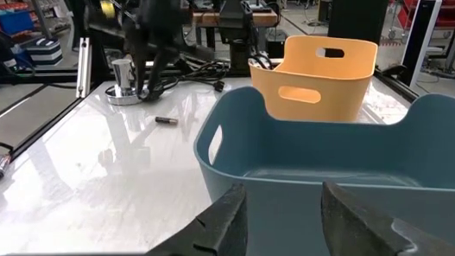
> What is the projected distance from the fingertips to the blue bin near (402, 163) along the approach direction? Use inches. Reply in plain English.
9.2 inches.
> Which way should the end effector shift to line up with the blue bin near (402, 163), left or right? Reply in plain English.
Confirmed: right.
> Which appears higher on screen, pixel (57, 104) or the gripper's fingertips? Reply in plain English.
In the picture, pixel (57, 104) appears higher than the gripper's fingertips.
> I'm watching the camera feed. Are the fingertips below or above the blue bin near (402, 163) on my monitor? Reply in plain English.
In the photo, the fingertips are below the blue bin near (402, 163).
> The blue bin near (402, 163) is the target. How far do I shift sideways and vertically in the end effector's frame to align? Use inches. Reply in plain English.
It's 6.7 inches to the right and 3.3 inches down in the gripper's frame.
